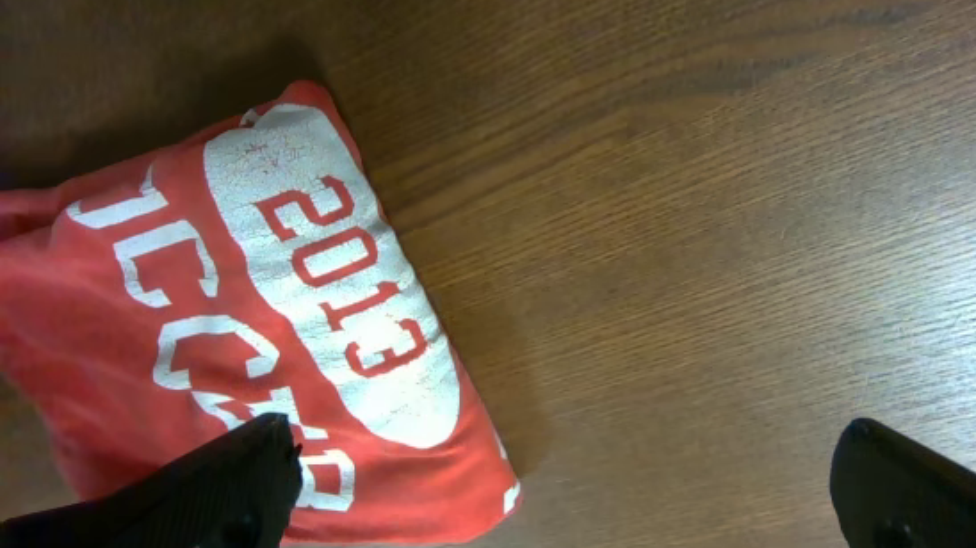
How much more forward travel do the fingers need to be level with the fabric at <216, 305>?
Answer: 0.11m
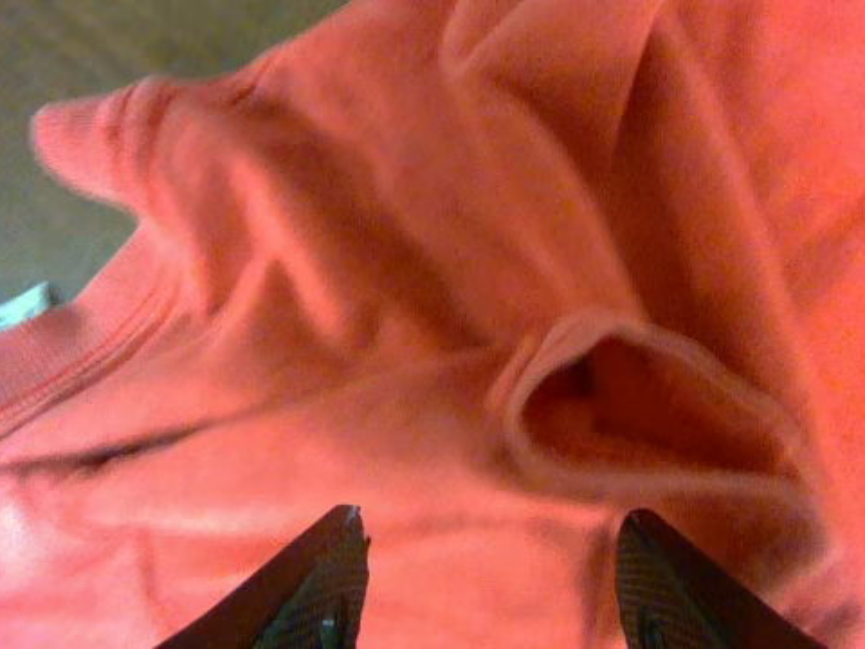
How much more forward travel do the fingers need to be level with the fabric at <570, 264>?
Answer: 0.04m
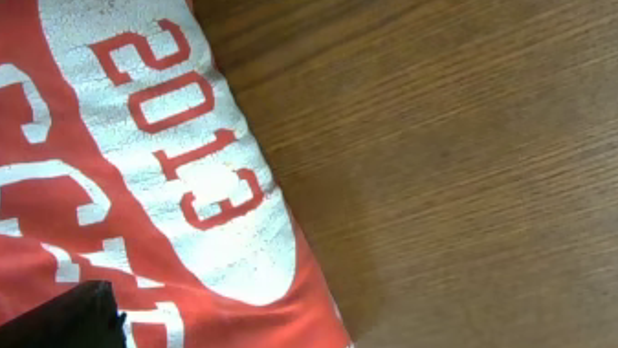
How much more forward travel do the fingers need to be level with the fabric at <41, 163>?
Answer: 0.10m
